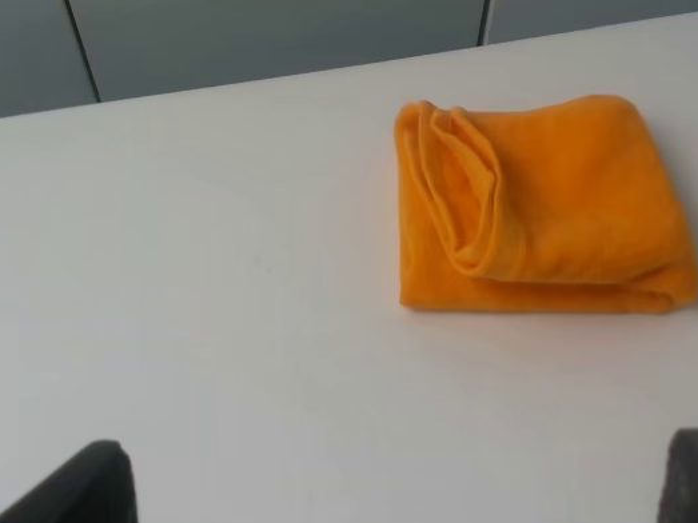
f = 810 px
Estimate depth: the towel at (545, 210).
about 50 centimetres
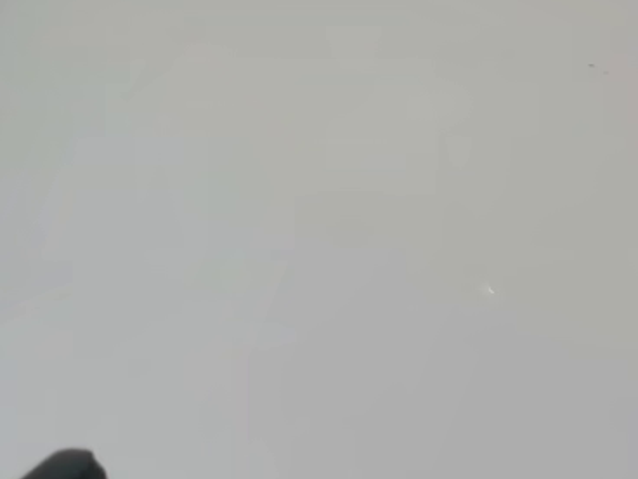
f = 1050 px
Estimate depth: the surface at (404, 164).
about 50 centimetres
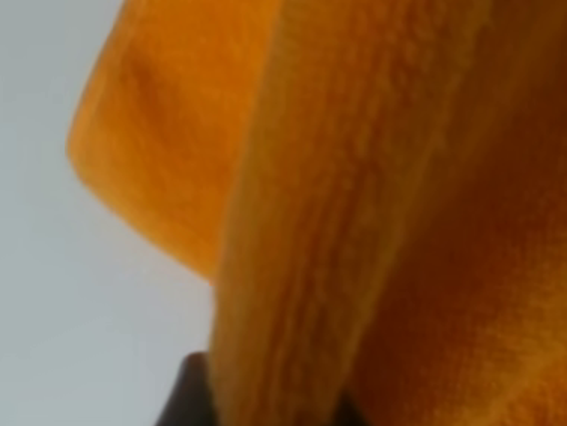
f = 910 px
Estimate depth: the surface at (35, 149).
about 27 centimetres
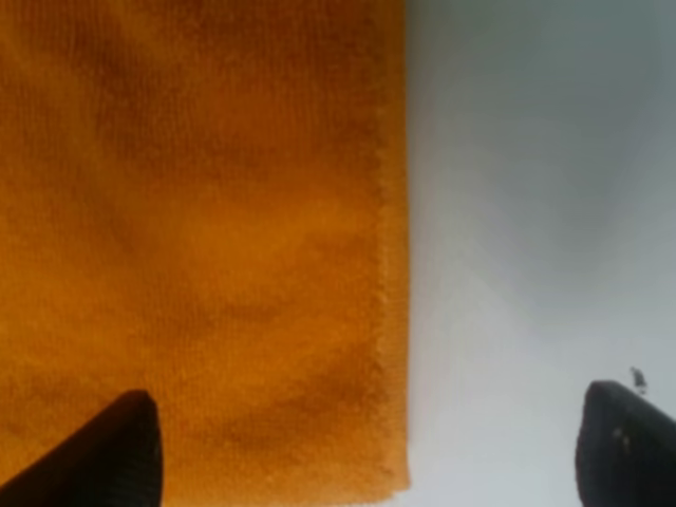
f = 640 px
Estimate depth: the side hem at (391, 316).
about 15 centimetres
